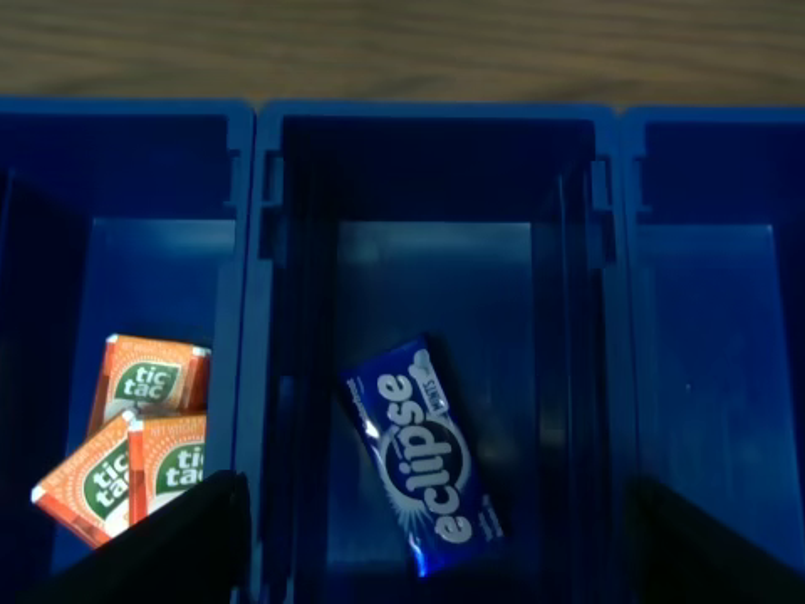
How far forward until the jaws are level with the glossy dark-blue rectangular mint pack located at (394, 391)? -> 8.2 centimeters
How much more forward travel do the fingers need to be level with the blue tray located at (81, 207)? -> 12.5 centimeters
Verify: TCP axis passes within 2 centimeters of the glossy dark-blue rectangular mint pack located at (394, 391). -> no
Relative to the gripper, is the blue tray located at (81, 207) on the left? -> yes
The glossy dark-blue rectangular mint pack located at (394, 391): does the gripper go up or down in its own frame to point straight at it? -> down
